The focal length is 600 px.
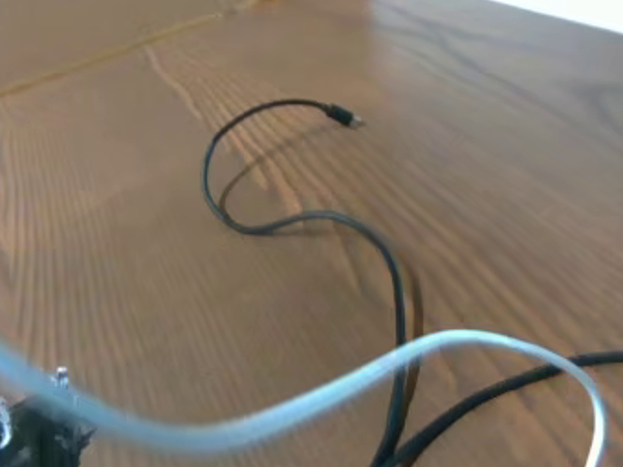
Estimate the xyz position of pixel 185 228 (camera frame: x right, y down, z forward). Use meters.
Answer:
(-0.086, -0.004, 0.420)

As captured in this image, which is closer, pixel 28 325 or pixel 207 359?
pixel 207 359

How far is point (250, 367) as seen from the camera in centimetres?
30.5

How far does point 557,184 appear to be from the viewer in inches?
14.19

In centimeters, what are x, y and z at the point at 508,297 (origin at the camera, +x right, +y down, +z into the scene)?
(10.2, 3.3, 29.9)

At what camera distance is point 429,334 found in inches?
11.55

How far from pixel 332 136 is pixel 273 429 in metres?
0.265

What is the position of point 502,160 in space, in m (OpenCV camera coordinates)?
(0.131, -0.050, 0.396)

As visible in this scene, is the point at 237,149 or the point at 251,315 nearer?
the point at 251,315

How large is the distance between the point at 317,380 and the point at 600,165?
227 millimetres

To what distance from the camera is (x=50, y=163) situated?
0.555m

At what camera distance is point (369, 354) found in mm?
292

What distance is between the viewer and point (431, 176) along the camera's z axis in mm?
400

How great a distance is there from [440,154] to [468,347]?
0.580 ft

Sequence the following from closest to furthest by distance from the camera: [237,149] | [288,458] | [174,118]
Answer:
[288,458] < [237,149] < [174,118]

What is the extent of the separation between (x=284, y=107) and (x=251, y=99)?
0.043 m

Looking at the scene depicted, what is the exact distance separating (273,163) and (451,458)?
0.280m

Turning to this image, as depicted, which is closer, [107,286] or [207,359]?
[207,359]

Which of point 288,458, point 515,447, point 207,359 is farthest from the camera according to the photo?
point 207,359

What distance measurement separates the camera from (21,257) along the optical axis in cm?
44.0

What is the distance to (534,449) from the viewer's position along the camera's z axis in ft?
0.766

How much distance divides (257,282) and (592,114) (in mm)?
268

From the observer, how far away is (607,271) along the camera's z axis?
29.6 centimetres
